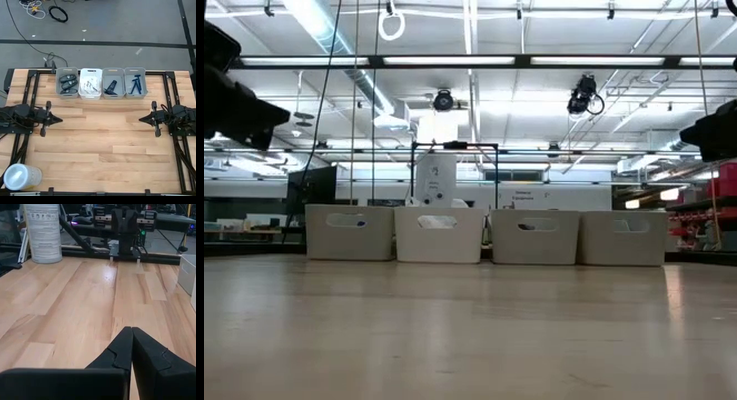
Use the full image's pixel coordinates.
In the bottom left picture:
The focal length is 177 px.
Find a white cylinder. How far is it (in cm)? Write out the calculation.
Position in the image: (43, 234)
Opposite edges: (28, 234), (59, 232)
Size in the image = sqrt((59 - 28)^2 + (234 - 232)^2) = 31 px
True size ≈ 9.9 cm
Distance from the camera = focal length * true size / size in the image = 177 * 9.9 / 31 = 56.5 cm
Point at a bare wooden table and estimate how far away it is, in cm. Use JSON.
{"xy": [65, 307], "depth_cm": 38.9}
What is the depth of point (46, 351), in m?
0.278
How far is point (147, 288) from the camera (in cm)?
50.6
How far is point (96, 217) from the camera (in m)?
0.518
